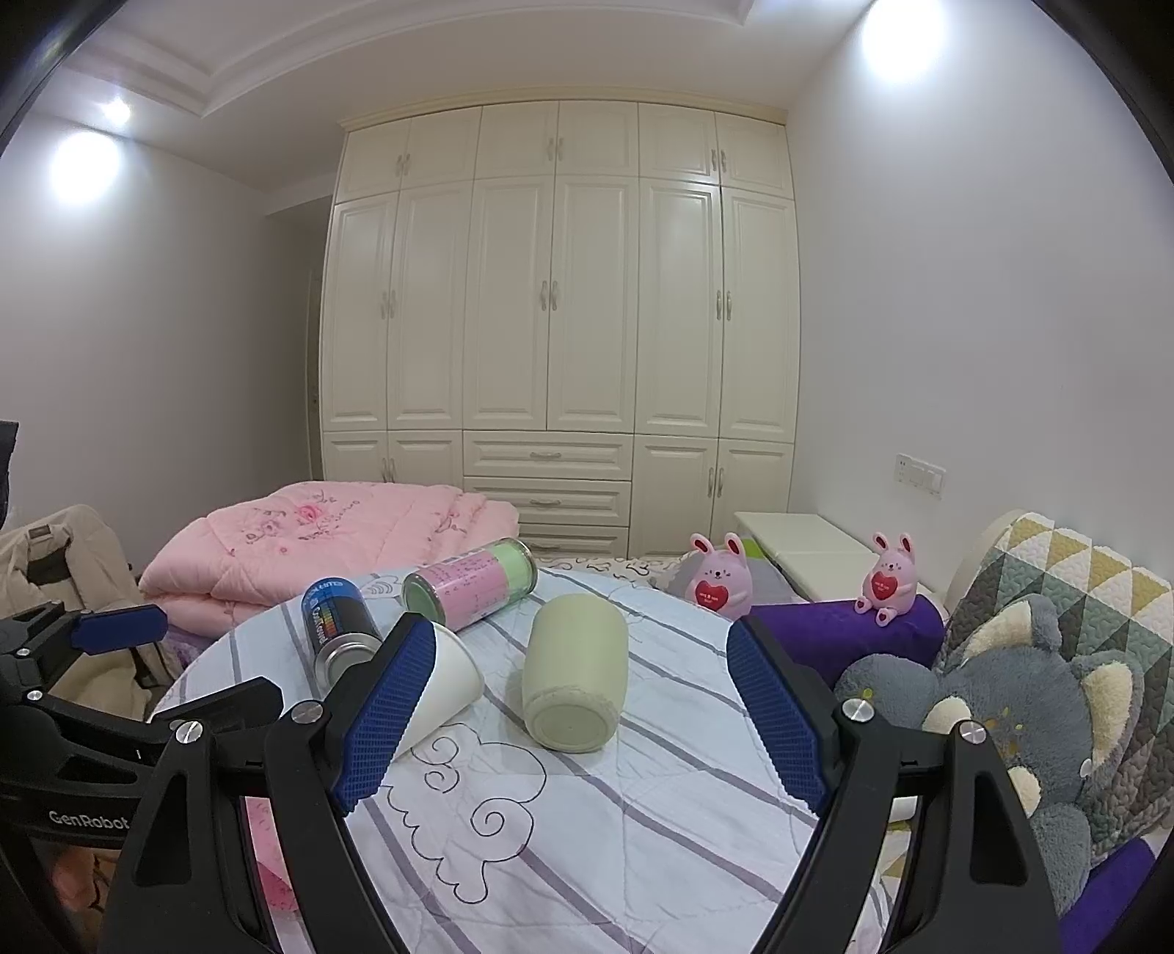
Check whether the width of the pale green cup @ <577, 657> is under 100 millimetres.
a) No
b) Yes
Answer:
b
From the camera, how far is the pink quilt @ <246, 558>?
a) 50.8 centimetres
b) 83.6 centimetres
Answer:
b
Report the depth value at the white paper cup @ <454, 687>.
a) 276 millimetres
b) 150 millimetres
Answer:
a
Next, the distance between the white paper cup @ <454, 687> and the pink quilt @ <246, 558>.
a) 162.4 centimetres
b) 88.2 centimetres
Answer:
b
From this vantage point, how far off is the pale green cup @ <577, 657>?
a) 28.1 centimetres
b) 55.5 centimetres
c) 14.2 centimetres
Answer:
a
